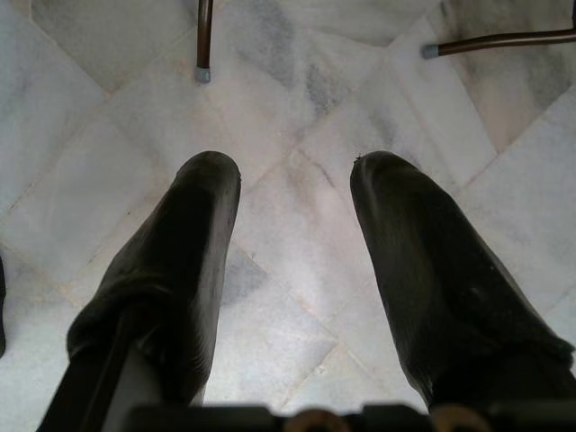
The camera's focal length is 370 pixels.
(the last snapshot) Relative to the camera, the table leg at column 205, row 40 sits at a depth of 594 mm.
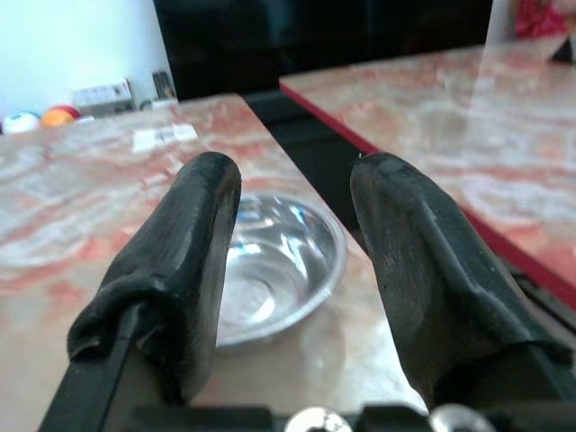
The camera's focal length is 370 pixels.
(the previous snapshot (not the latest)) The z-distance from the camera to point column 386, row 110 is 733 mm.
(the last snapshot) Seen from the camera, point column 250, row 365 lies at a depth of 220 mm.
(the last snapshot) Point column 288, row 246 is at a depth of 291 mm.
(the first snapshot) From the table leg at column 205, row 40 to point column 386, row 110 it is 368 mm.
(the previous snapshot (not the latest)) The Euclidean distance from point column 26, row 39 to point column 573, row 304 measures 1179 mm.
